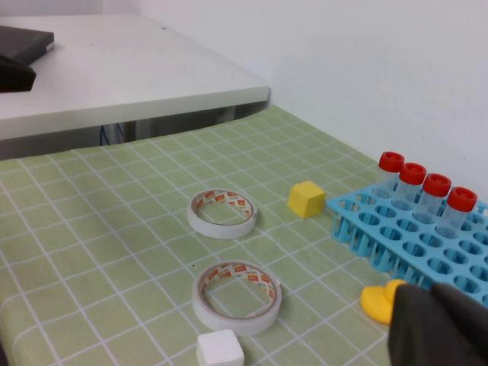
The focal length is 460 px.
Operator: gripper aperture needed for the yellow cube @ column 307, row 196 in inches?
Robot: roughly 2 inches
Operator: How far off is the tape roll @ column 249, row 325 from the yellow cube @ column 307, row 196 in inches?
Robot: roughly 9 inches
